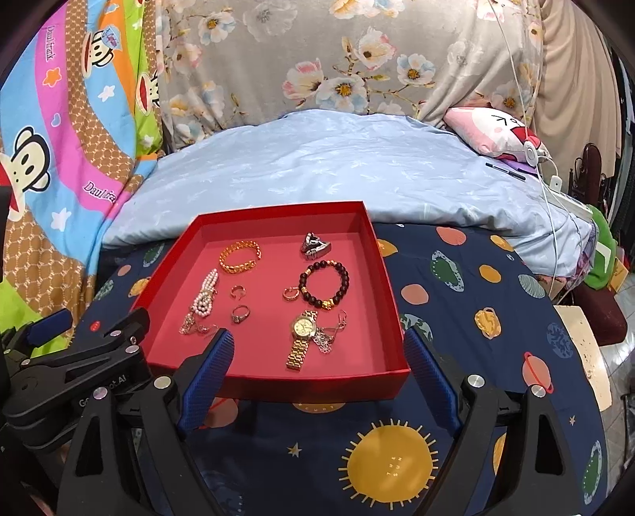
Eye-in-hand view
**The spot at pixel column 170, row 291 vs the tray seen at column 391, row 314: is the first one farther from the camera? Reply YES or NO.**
YES

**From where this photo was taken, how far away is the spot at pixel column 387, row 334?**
about 194 mm

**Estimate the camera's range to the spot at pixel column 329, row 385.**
about 143 mm

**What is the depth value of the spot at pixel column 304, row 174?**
about 452 mm

